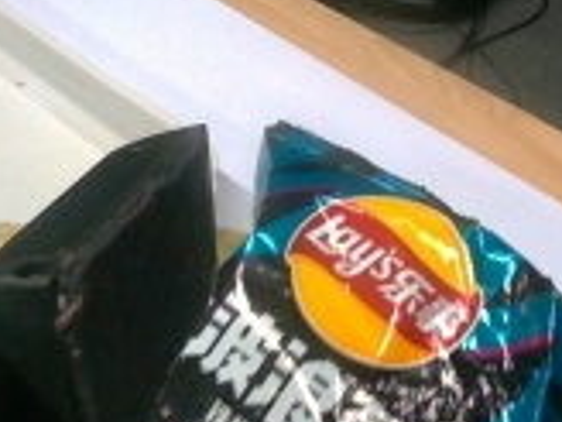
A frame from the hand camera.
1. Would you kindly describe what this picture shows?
A shiny teal and black bag of Lay's chips with a round yellow and red logo is near a dark gripper finger, with a white surface and a wood-coloured edge behind it.
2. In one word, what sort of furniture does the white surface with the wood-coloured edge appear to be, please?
Table
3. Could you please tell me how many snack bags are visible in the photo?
There is one snack bag visible.
4. Q: distance between the chip bag at (x=385, y=358) and the point at (x=536, y=248), in cm? Digits only.
20.0
